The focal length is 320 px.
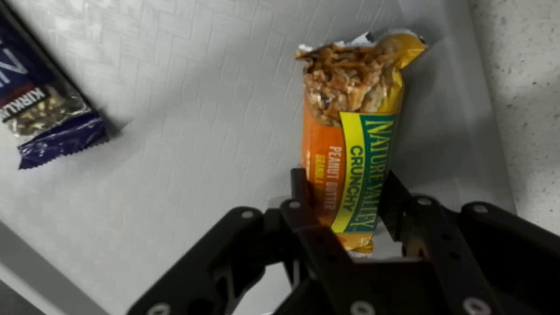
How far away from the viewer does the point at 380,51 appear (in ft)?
0.402

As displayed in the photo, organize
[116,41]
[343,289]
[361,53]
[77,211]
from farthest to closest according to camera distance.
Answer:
1. [77,211]
2. [116,41]
3. [361,53]
4. [343,289]

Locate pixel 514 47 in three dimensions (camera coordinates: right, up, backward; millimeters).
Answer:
(105, 48, -144)

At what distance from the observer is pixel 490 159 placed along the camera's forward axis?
0.154 meters

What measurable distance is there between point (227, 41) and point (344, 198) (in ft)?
0.296

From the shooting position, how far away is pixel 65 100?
6.05 inches

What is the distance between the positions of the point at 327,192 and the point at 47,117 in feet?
0.454

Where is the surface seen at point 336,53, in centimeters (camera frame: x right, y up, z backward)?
(2.1, 3.9, -12.4)

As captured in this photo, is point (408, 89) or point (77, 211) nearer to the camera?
point (408, 89)

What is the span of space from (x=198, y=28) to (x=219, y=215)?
0.354 feet

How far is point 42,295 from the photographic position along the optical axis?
0.720ft

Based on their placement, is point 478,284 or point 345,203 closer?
point 478,284

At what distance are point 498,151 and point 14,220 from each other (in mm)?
284

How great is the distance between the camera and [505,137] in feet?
0.542

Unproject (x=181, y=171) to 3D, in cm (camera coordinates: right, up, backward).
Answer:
(-5.7, -1.0, -18.1)

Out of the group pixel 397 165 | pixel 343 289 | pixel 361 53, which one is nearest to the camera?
pixel 343 289

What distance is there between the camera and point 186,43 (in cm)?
14.8

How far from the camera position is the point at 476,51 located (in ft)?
0.431

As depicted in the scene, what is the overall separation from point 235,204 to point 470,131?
130 mm

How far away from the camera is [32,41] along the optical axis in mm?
147

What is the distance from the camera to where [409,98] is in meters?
0.155

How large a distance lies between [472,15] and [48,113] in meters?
0.199
